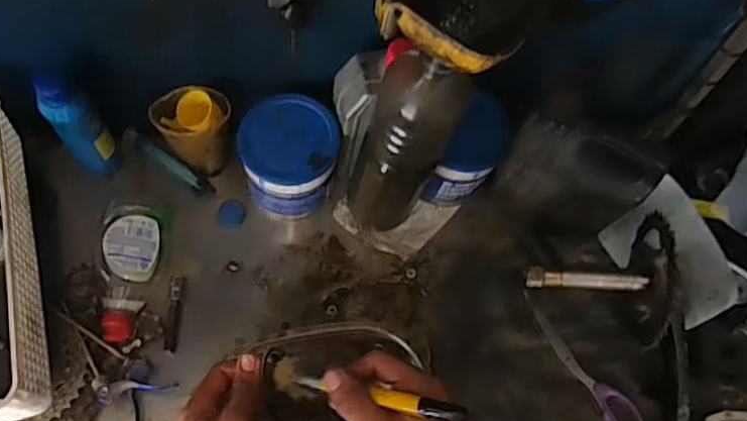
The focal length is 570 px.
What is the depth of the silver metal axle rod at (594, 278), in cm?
58.6
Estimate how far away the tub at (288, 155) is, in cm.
62.7
